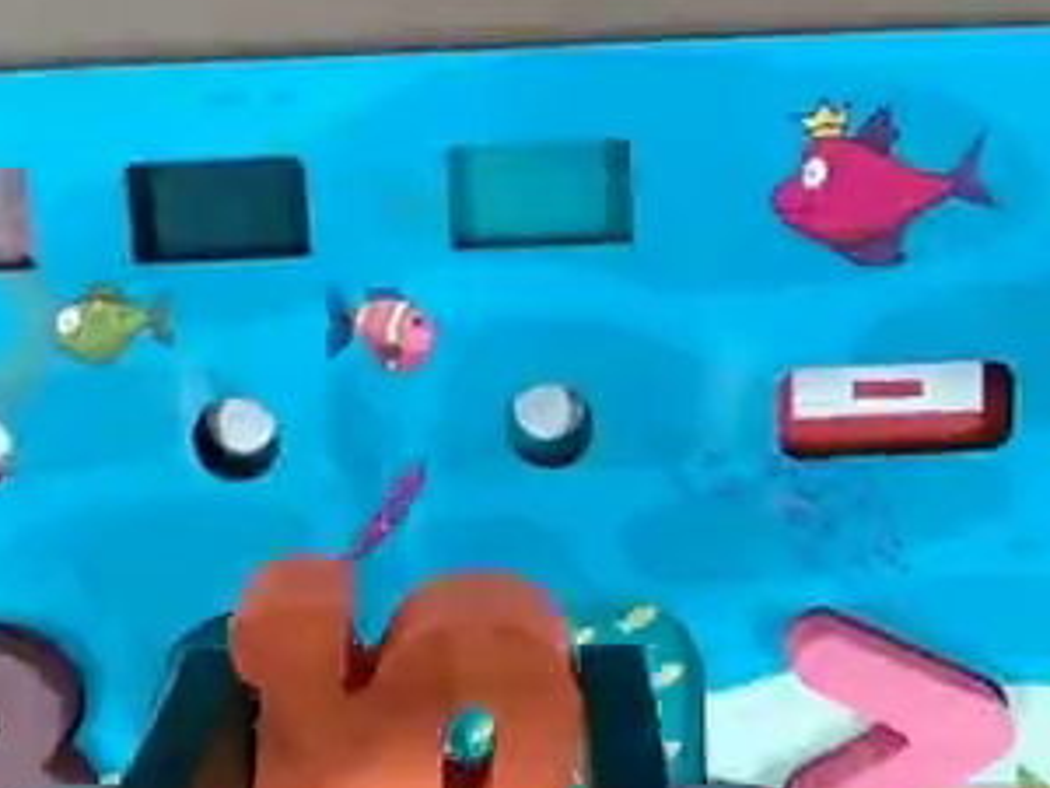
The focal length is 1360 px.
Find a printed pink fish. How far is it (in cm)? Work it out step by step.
Location: (390, 320)
Opposite edges: (330, 330), (435, 330)
Apparent size = 435 - 330 = 105 px
True size ~ 1.5 cm
Distance from the camera = focal length * true size / apparent size = 1360 * 1.5 / 105 = 19.4 cm
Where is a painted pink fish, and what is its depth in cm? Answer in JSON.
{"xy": [855, 197], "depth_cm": 19.1}
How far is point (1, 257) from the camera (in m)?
0.195
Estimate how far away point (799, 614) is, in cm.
19.9
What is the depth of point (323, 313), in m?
0.193
